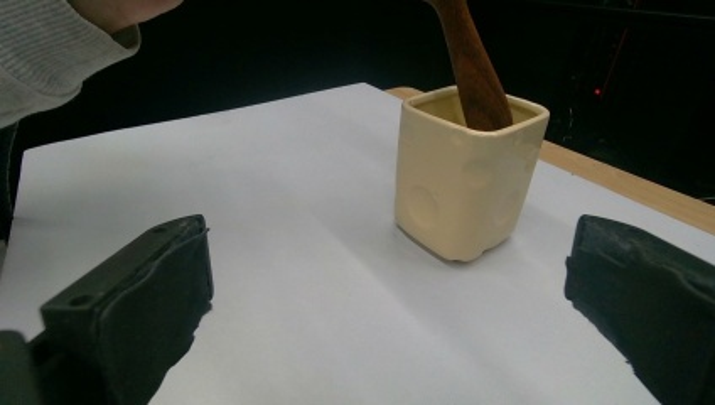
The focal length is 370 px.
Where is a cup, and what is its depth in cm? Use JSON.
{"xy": [466, 167], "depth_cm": 22.8}
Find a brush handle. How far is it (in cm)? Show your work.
Position in the image: (483, 97)
Opposite edges: (453, 67), (488, 56)
Size in pixels = √((488 - 453)² + (67 - 56)²) = 37 px
True size ≈ 2.2 cm
Distance = focal length · true size / size in pixels = 370 · 2.2 / 37 = 22.0 cm
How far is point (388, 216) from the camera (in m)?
0.330
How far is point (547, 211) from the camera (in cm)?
33.7
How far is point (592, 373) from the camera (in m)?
0.204
